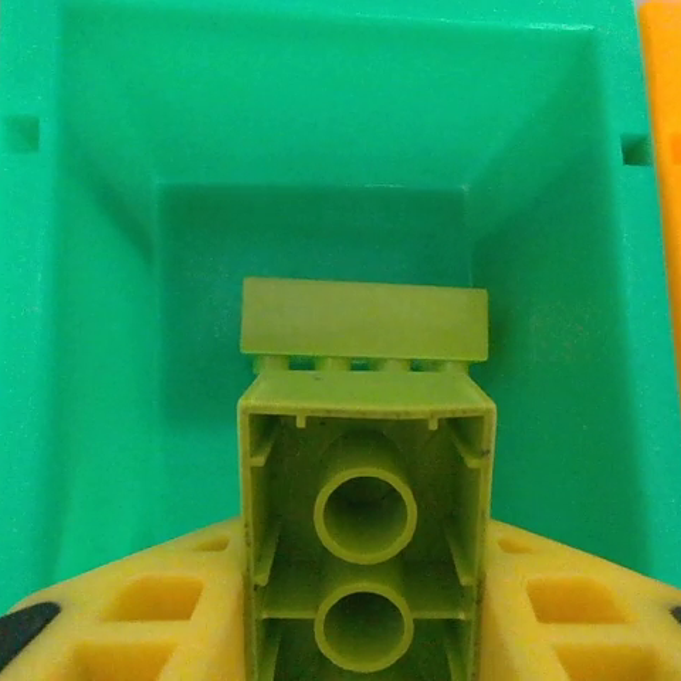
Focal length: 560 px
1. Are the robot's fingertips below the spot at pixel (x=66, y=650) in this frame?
No.
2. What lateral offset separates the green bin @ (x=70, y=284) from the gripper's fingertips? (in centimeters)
Measured sideways from the fingers, the position of the green bin @ (x=70, y=284) is 5.1 centimeters left.
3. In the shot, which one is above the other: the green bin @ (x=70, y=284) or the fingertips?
In the shot, the green bin @ (x=70, y=284) is above the fingertips.
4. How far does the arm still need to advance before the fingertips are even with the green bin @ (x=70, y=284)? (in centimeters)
Along where the gripper points, the separation between its tips and the green bin @ (x=70, y=284) is 2.2 centimeters.
